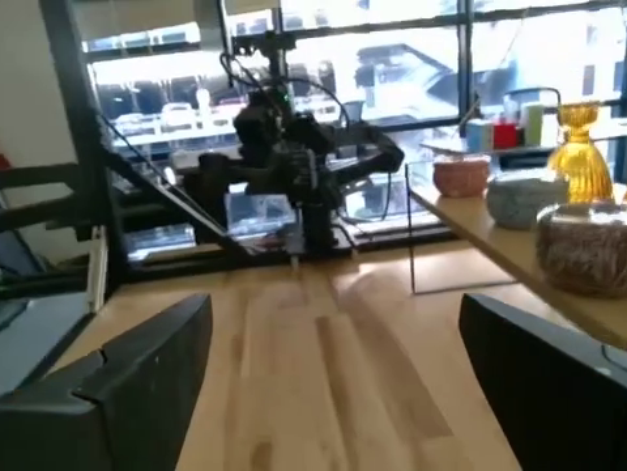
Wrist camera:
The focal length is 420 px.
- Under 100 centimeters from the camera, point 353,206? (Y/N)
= Y
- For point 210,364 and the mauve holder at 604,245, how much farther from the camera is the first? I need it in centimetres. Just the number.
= 26.4
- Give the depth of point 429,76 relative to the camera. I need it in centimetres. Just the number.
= 338.8
